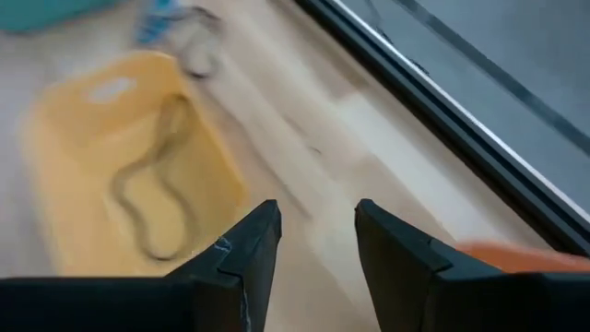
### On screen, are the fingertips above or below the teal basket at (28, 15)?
below

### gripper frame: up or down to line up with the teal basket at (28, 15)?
up

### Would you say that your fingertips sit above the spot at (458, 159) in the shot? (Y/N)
N

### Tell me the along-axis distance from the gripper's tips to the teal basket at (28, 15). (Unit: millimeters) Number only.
225

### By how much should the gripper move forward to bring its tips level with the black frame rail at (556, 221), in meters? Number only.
0.080

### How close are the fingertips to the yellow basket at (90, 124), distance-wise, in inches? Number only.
8.2

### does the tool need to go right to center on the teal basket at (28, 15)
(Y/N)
N

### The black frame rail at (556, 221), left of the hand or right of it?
right

